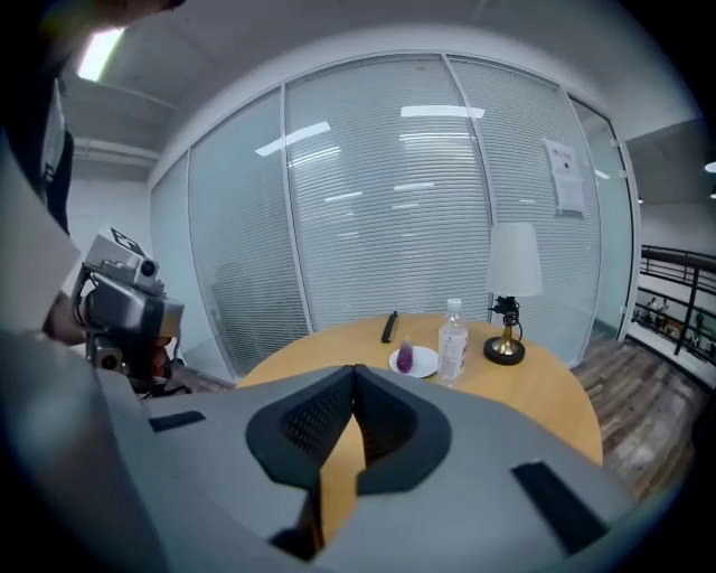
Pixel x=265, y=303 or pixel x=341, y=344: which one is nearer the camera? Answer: pixel x=341, y=344
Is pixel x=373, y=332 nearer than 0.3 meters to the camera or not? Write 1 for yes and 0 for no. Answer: 0
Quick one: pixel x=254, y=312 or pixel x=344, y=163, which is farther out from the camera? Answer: pixel x=254, y=312
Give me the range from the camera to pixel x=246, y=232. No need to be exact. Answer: roughly 0.99 meters
